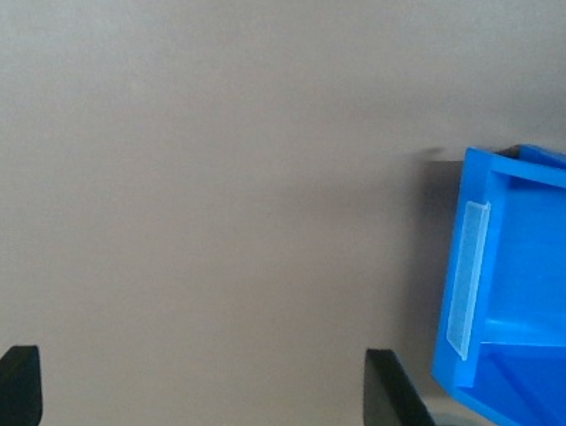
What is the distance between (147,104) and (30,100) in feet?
0.388

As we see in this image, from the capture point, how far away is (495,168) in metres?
0.500

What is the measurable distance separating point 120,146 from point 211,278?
169mm

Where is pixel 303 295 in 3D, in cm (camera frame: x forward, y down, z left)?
(60.3, 8.8, -2.1)

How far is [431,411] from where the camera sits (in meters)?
0.646

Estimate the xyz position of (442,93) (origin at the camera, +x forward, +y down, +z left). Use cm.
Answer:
(55.2, -11.9, -15.7)

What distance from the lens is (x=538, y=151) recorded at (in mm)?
545

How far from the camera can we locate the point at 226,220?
575mm

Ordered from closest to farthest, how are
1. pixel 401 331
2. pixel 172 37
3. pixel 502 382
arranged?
pixel 172 37 < pixel 502 382 < pixel 401 331

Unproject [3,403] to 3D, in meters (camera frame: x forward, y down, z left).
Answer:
(0.127, 0.045, 0.066)

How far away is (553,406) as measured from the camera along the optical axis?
0.550 metres

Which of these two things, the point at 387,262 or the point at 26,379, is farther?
the point at 387,262

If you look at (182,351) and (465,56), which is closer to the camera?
(465,56)

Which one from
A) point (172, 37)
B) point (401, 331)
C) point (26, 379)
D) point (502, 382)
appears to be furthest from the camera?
point (401, 331)

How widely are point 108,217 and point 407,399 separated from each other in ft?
1.603

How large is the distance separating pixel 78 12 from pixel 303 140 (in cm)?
25.4

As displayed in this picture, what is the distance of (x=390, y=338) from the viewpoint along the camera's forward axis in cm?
62.3

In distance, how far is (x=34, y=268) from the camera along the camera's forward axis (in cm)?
57.7

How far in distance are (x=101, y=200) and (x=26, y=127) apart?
106 mm

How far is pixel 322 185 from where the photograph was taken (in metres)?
0.571

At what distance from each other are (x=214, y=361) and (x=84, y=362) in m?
0.145

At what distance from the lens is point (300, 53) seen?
53.3 cm

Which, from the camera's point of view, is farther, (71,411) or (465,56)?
(71,411)
